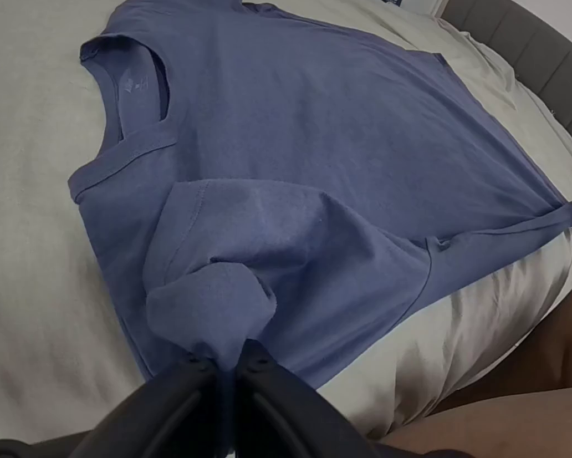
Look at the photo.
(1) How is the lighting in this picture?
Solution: The lighting is soft and rather dim, with muted colours.
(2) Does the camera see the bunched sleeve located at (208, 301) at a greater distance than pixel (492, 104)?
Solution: no
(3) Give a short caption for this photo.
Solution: Gripper holding a blue shirt on a bed
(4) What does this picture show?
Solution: A dark gripper pinches part of a blue short-sleeved shirt laid out on a bed with a pale sheet, with a bit of someone's bare skin visible at the lower right.
